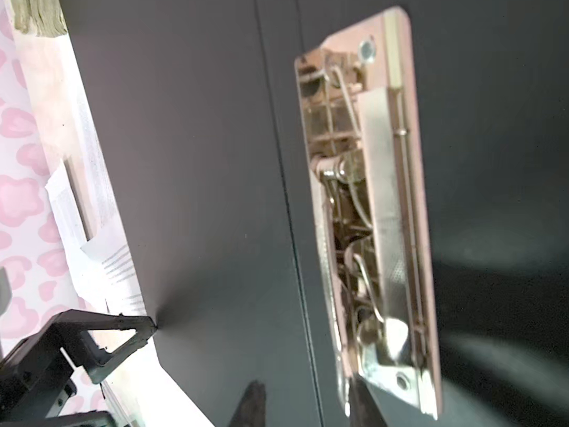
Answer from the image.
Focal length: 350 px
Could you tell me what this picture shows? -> A shiny metal clip mechanism sits on a dark, flat surface with a crease line, with part of a black gripper and a pink patterned fabric at the left.
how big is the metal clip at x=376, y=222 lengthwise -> 98 mm
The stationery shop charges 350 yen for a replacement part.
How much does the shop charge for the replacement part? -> 350 yen
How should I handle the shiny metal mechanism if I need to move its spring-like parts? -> Move it slowly and keep your fingertips clear of the parts that could snap shut.
